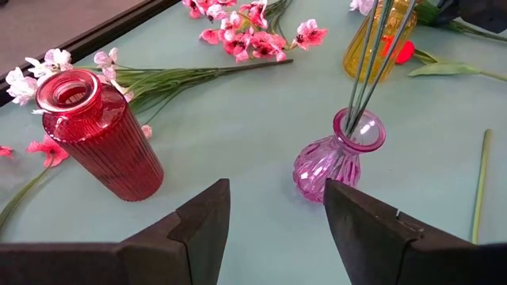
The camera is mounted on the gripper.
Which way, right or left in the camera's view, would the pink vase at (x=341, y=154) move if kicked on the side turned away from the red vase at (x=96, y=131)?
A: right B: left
B: left
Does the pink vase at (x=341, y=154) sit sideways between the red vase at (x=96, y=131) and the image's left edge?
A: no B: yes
A: no
